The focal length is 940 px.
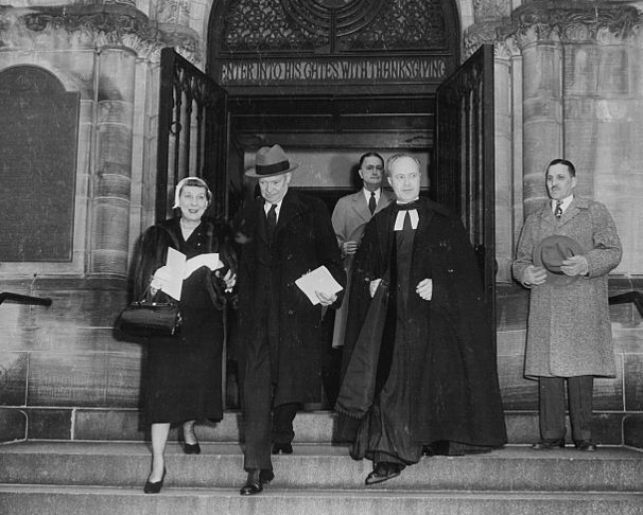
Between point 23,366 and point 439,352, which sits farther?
point 23,366

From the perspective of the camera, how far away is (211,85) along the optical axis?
786 centimetres

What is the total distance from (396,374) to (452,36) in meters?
4.16

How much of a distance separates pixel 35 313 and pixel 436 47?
4.18 m

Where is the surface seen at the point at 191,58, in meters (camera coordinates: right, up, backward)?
(-1.13, 1.73, -8.25)

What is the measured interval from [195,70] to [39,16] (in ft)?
5.03

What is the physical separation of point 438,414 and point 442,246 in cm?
97

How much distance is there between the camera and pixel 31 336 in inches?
298

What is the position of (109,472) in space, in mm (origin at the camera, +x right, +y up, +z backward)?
(-1279, -1299, -5693)

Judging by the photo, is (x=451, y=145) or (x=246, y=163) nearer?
(x=451, y=145)

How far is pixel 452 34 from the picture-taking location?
845 cm

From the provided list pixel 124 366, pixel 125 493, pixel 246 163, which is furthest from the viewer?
pixel 246 163

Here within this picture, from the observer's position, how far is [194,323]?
18.2ft

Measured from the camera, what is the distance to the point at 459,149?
7714mm

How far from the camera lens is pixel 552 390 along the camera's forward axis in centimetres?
619

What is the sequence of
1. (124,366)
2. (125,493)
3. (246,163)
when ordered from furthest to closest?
(246,163) → (124,366) → (125,493)

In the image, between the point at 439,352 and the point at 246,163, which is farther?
the point at 246,163

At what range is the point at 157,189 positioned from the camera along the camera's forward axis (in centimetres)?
684

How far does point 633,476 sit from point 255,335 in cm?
235

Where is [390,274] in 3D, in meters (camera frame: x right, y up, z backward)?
(0.41, -0.10, -5.54)

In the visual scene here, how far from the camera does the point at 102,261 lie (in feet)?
25.2

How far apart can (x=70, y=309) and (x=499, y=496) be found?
3.92 metres

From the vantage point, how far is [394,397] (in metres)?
5.29
